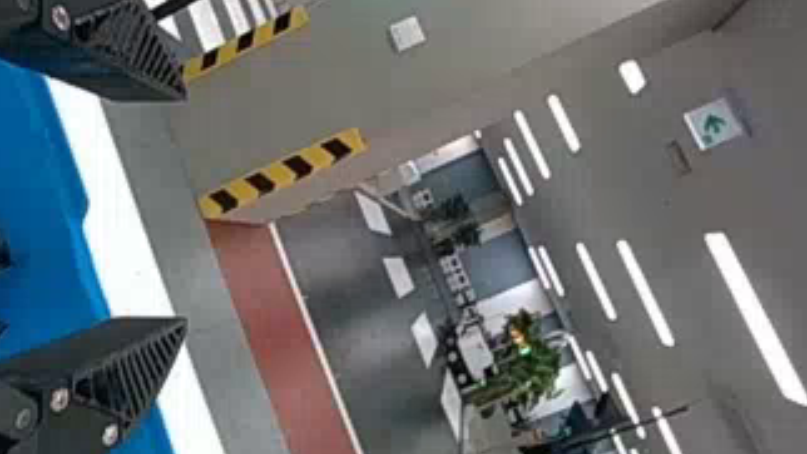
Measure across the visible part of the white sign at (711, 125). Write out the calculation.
Actual span ≈ 23.7 cm
Edge pixels: (693, 133), (734, 115)
Apparent span = √((734 − 693)² + (133 − 115)²) = 45 px
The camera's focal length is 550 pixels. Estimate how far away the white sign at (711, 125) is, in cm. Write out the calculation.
Distance = focal length × actual span / apparent span = 550 × 23.7 / 45 = 289.7 cm
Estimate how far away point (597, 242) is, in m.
7.314
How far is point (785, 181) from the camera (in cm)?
285.9
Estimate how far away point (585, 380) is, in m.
11.400
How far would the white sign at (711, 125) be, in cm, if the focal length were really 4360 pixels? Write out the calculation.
Distance = focal length × actual span / apparent span = 4360 × 23.7 / 45 = 2296.3 cm
